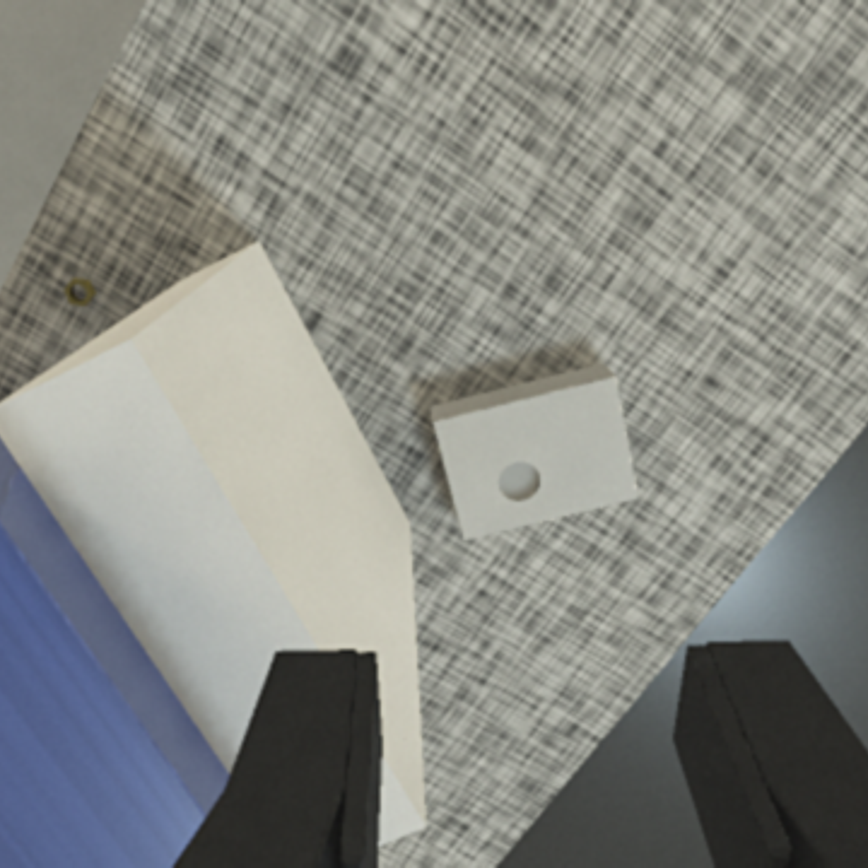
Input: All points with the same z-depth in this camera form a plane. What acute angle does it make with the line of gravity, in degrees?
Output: 71
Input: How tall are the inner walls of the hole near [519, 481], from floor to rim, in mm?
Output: 5
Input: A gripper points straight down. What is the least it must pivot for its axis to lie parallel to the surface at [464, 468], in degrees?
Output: 90
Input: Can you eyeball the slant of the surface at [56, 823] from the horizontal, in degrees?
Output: 21
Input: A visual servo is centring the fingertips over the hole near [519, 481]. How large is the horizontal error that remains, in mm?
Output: 80
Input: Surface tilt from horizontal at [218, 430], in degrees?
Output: 90
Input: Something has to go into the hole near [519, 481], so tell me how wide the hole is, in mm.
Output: 17
